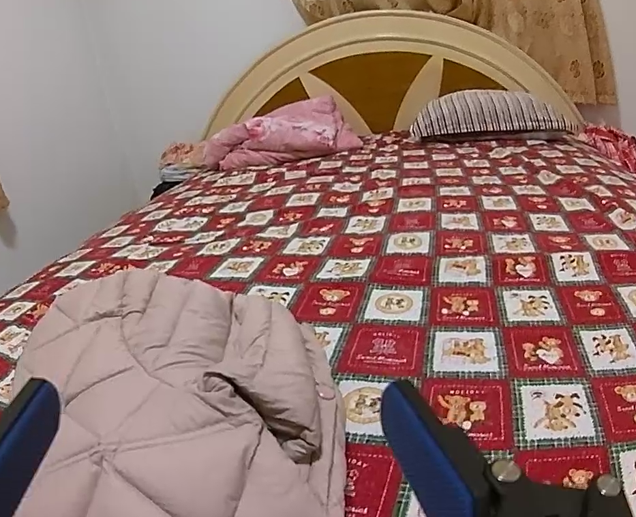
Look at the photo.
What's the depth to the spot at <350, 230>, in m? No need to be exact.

0.80 m.

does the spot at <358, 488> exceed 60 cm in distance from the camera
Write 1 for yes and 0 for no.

0

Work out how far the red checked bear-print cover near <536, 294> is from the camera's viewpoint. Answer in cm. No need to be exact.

51 cm.

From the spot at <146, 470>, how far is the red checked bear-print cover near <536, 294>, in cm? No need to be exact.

51 cm.

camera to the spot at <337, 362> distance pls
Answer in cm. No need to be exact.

45 cm.

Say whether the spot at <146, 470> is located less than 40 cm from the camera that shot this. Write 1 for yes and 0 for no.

1

